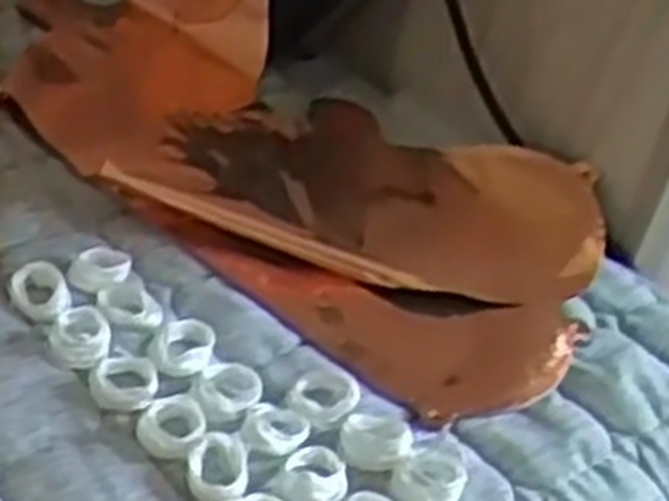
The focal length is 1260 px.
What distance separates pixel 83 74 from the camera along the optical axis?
854mm

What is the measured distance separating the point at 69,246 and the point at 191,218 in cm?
7.3

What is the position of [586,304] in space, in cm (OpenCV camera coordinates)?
(12.6, 2.8, 65.7)

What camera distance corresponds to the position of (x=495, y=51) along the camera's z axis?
2.376 feet

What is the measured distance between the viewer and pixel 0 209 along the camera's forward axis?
0.639m

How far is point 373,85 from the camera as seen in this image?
79.2 cm

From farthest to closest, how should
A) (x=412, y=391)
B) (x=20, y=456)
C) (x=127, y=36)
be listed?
1. (x=127, y=36)
2. (x=412, y=391)
3. (x=20, y=456)

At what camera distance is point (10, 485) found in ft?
1.665

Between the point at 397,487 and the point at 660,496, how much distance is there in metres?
0.123

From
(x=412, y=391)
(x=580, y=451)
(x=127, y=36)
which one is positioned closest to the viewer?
(x=580, y=451)

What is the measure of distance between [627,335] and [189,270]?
0.221m

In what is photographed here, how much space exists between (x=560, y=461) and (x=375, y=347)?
11.0cm

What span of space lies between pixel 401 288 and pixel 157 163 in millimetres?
233

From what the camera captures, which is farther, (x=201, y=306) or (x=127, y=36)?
(x=127, y=36)

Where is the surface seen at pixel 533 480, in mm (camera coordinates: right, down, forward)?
(85, 100, 556)

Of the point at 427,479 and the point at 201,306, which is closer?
the point at 427,479

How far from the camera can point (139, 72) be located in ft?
2.729

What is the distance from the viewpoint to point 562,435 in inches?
22.74

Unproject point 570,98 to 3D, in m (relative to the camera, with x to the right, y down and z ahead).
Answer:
(0.125, -0.081, 0.700)

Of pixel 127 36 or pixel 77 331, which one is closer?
pixel 77 331

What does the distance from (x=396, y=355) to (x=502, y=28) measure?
0.677ft

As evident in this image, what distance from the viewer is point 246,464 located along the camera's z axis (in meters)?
0.524

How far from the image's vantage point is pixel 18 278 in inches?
23.32
